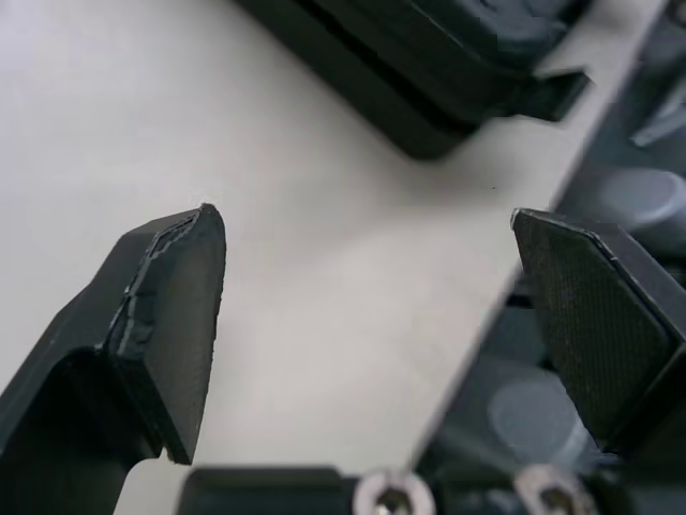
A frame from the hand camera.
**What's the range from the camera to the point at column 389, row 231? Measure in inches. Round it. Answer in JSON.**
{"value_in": 6}

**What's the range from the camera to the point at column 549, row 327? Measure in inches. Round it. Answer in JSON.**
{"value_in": 3}

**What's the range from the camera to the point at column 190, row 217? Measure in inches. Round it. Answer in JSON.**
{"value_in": 3}

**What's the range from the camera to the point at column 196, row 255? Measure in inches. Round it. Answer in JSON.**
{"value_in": 3}

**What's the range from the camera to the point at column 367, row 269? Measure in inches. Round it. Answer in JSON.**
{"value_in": 6}

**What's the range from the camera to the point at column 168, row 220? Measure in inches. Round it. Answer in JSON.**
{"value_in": 3}

